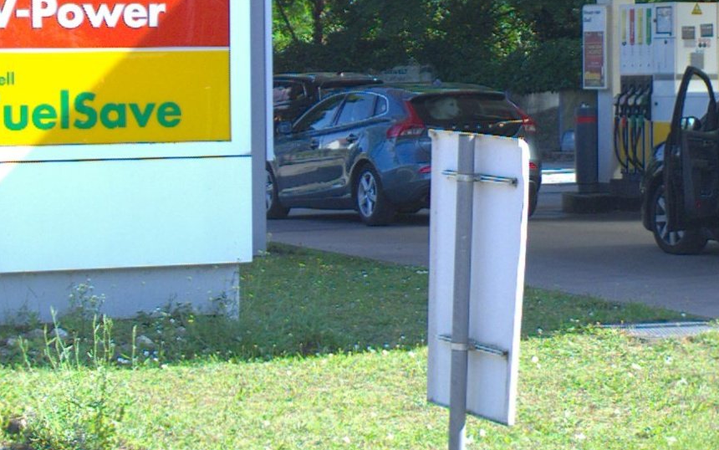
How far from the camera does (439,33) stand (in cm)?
4758

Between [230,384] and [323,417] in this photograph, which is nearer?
[323,417]

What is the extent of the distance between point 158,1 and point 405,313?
8.93ft

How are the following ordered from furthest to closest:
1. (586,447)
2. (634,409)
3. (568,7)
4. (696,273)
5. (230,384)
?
(568,7) > (696,273) > (230,384) > (634,409) > (586,447)

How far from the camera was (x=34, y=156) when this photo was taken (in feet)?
51.4

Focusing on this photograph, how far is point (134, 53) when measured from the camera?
15.9 metres

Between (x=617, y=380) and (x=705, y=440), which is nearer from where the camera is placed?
(x=705, y=440)

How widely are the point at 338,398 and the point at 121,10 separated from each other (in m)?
3.29

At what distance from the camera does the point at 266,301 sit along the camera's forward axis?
53.8ft

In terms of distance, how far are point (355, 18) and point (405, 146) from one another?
27.5 metres

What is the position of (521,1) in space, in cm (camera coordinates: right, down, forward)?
(292, -402, 5170)

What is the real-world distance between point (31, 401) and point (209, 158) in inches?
133

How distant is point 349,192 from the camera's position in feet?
95.2

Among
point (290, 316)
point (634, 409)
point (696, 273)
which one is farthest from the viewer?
point (696, 273)

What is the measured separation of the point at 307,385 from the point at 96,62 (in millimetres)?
2775

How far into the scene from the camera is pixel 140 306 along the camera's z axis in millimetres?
16025

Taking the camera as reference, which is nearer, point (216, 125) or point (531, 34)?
point (216, 125)

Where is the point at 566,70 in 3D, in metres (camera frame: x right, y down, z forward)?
(3.42, -2.54, 47.31)

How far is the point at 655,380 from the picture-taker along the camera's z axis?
1396 cm

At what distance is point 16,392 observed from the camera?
13514 millimetres

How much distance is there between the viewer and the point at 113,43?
51.9ft

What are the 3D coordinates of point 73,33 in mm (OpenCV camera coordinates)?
(-1576, -1042, 15719)

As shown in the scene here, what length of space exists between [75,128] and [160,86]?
538 millimetres
